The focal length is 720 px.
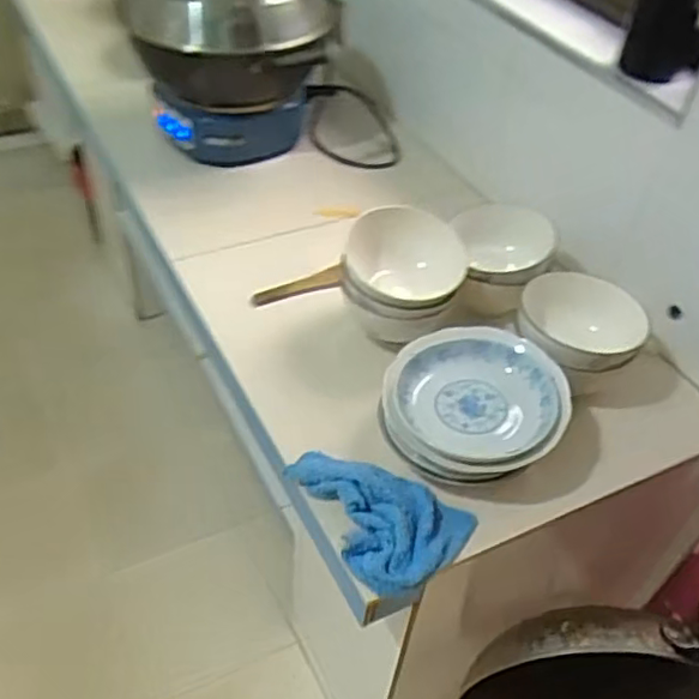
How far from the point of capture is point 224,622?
1.386m

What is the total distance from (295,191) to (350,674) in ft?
3.197

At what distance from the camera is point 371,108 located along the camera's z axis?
1.409 metres

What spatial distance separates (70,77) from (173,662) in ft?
3.761

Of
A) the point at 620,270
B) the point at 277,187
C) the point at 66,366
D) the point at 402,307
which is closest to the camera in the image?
the point at 402,307

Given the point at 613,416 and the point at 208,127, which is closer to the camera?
the point at 613,416

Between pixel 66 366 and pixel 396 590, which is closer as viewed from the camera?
pixel 396 590

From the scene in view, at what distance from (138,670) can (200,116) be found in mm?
1001

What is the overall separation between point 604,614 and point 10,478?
4.915 ft

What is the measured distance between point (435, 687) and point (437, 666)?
3.8 cm

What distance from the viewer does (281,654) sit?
135.0 centimetres

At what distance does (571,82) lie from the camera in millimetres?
1145

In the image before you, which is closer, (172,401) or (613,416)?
(613,416)

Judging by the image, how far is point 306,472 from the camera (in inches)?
30.31

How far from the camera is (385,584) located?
2.274 ft

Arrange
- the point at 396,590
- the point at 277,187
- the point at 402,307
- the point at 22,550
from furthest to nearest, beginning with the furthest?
the point at 22,550 → the point at 277,187 → the point at 402,307 → the point at 396,590

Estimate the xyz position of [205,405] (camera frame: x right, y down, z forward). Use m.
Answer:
(-0.375, 0.150, 1.863)

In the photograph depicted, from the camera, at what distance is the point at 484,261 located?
1.064 m

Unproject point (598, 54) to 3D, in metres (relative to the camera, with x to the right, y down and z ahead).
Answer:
(0.339, -0.398, 1.042)

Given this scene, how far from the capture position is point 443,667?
1.289 metres

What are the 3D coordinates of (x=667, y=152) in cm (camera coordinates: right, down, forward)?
(40.8, -24.9, 97.5)

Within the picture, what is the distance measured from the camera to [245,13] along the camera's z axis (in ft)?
3.855

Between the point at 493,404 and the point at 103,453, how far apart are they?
125.9 cm
